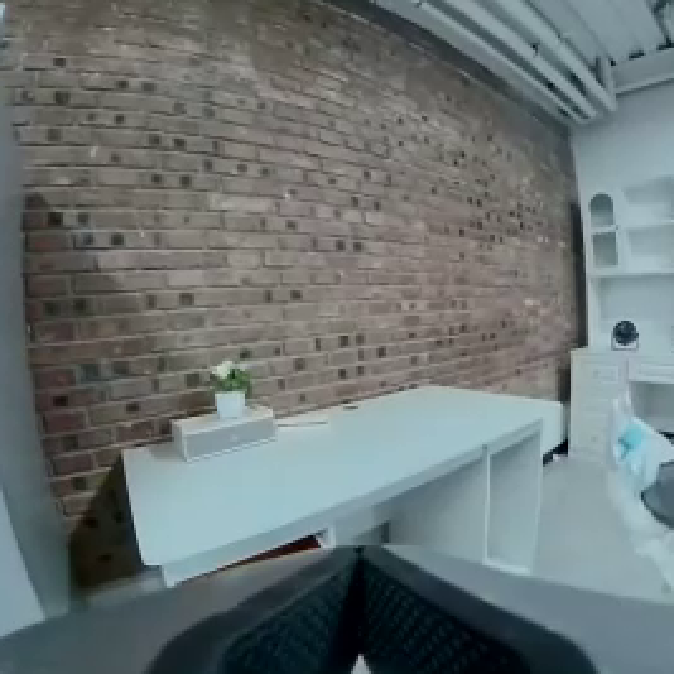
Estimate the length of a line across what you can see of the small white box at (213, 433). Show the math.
Real span ~ 24.9 cm
Opposite edges: (175, 441), (274, 422)
Span in the image = sqrt((274 - 175)**2 + (441 - 422)**2) = 101 px
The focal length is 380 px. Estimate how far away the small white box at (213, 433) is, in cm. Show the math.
Distance from the camera = focal length * real span / span in the image = 380 * 24.9 / 101 = 93.7 cm
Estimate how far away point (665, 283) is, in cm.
208.5
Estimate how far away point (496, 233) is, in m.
1.923
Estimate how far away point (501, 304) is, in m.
1.962
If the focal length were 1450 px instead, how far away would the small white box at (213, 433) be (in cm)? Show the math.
Distance from the camera = focal length * real span / span in the image = 1450 * 24.9 / 101 = 357.5 cm
